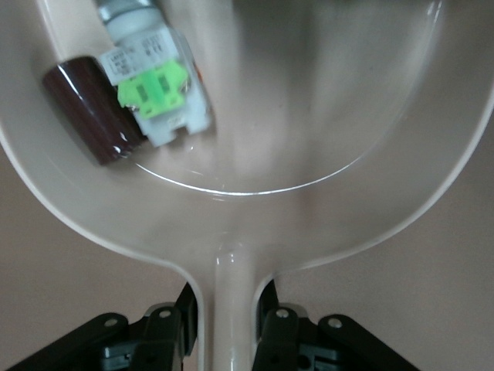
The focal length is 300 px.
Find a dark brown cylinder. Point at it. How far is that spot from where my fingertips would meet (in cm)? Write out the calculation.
Where the fingertips would meet: pixel (230, 302), depth ~ 16.4 cm
Dark brown cylinder: pixel (89, 111), depth ~ 15.7 cm
Ahead = object depth - fingertip depth = 15.7 - 16.4 = -0.7 cm
Right of the fingertips ~ -7.4 cm
Down from the fingertips ~ -10.3 cm
Distance = sqrt(ahead**2 + right**2 + down**2) = sqrt((-0.7)**2 + (-7.4)**2 + (-10.3)**2) = 12.7 cm
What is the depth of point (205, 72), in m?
0.17
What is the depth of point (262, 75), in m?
0.17
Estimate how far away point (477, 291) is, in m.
0.21
